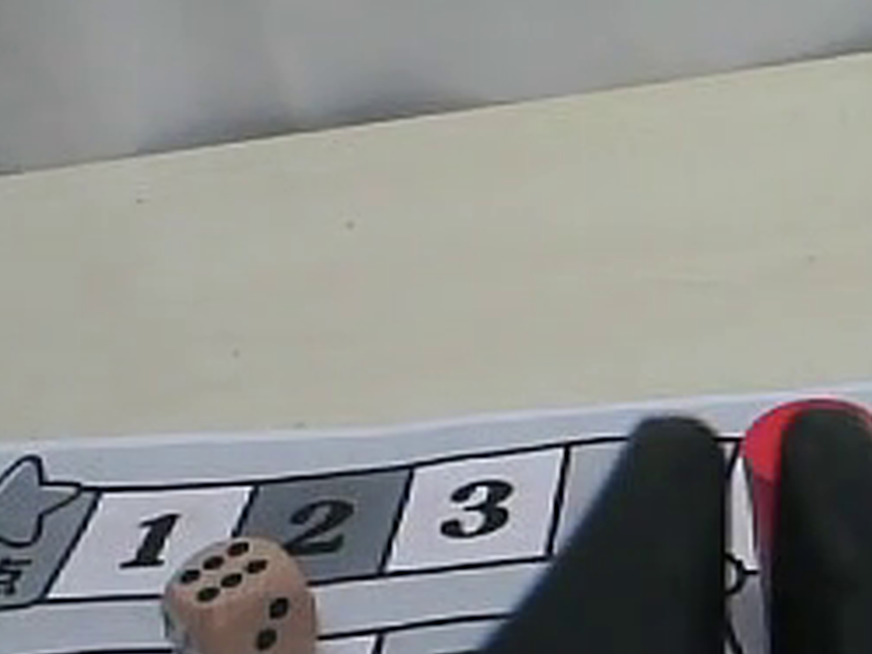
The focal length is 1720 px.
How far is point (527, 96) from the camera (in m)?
0.737
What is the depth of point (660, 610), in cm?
8.7
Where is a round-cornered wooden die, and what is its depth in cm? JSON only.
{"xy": [232, 606], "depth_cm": 41.2}
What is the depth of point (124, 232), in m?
0.665
